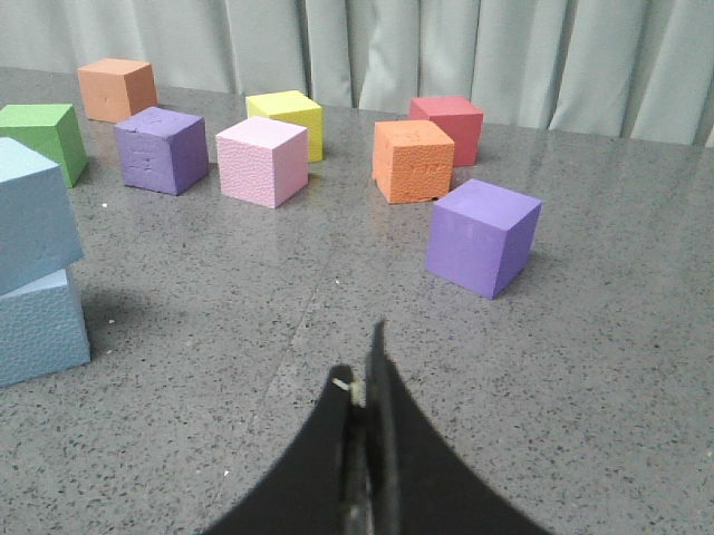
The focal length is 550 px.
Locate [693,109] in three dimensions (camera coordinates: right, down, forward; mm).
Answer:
(413, -176, 674)

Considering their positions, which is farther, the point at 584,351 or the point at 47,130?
the point at 47,130

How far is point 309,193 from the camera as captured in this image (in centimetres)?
53.9

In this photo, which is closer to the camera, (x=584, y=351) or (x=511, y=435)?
(x=511, y=435)

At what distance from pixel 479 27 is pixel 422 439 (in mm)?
687

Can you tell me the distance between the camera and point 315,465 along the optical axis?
77 mm

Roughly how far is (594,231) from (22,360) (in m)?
0.454

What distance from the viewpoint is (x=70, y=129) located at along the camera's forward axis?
1.738 ft

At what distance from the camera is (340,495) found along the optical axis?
0.228 feet

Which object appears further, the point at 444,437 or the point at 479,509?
the point at 444,437

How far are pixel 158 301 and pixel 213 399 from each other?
0.345ft

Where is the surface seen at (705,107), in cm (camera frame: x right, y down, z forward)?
(43.1, -18.0, 67.7)

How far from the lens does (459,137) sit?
58.9 cm

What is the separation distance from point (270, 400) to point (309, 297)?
3.91 inches

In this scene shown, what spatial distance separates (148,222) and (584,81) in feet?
1.760

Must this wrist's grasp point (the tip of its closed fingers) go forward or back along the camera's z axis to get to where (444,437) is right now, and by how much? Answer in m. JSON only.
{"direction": "forward", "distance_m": 0.185}

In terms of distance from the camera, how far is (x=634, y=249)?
0.477 meters

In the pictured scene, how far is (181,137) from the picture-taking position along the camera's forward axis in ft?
1.665

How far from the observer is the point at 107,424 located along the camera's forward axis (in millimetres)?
301

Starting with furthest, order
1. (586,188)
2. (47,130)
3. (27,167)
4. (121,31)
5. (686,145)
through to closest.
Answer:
(121,31) → (686,145) → (586,188) → (47,130) → (27,167)

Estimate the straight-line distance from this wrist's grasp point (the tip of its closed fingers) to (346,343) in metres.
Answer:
0.245

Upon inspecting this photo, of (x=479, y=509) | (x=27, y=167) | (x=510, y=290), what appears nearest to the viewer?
(x=479, y=509)

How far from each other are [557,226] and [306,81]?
1.394 ft

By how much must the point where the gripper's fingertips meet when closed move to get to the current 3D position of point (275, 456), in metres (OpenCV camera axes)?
(-0.044, 0.073, 0.171)

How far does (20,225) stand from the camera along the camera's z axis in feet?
0.941

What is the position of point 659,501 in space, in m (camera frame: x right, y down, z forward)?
(0.152, 0.123, 0.275)

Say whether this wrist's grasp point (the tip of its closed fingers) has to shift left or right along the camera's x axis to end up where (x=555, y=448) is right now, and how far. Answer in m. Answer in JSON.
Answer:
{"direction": "right", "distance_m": 0.106}
